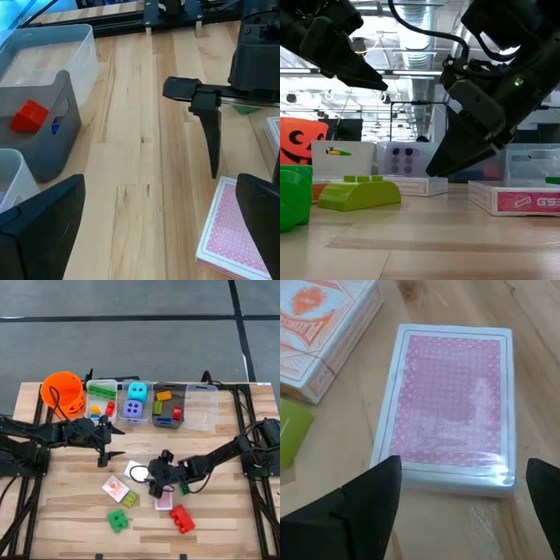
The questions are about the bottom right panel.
Projected onto the approach axis, the distance from the fingertips to the orange-printed card box at [298, 328] comes to 6.6 cm.
The gripper, to aim squarely at the orange-printed card box at [298, 328], must move in the image up.
